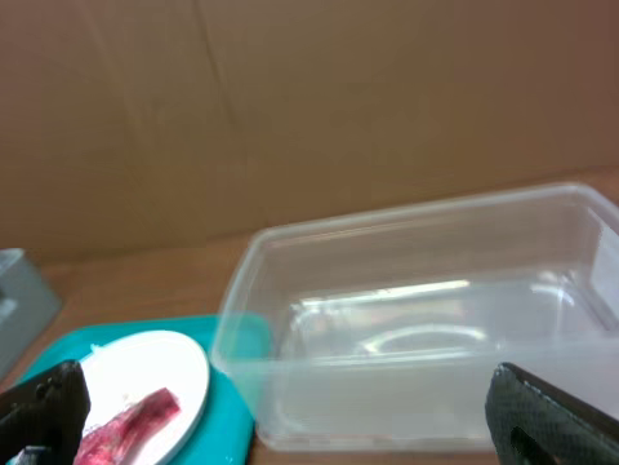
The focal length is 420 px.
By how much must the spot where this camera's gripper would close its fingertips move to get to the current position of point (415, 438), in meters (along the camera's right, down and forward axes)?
(0.086, 0.121, 0.226)

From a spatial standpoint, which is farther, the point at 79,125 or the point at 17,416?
the point at 79,125

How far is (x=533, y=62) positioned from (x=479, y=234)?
27.2cm

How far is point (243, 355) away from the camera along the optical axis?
342mm

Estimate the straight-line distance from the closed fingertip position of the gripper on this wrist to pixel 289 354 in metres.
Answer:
0.345

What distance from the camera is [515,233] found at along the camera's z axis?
0.410 meters

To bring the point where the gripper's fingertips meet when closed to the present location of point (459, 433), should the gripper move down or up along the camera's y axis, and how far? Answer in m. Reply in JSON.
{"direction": "down", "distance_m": 0.113}

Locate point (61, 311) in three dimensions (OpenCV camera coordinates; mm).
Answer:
(-376, 120, 610)

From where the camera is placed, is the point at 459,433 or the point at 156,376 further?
the point at 156,376

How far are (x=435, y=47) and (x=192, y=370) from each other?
1.564 ft

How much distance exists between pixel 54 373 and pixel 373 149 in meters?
0.563

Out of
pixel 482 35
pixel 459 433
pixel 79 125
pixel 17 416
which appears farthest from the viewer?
pixel 79 125

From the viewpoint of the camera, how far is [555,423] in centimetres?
7.4

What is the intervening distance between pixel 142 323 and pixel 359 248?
284 mm

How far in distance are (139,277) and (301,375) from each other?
1.471ft

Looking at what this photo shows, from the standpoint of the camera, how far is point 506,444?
3.55 inches

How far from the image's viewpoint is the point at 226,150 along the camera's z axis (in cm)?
61.7

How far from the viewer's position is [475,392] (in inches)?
11.11

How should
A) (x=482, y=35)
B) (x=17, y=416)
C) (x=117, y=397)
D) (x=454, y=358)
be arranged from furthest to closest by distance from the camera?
(x=482, y=35) → (x=117, y=397) → (x=454, y=358) → (x=17, y=416)

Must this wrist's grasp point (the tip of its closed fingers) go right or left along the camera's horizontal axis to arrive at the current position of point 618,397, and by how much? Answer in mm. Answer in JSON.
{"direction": "right", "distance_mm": 202}

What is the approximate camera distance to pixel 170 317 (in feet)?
1.758

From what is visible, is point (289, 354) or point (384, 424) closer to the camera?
point (384, 424)

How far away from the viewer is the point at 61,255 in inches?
29.26

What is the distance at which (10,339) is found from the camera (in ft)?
1.728

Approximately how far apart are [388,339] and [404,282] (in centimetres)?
7.3

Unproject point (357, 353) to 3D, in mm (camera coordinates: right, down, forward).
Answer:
(46, 117, 409)

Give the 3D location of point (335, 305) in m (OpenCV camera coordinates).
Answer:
(0.029, 0.081, 0.470)
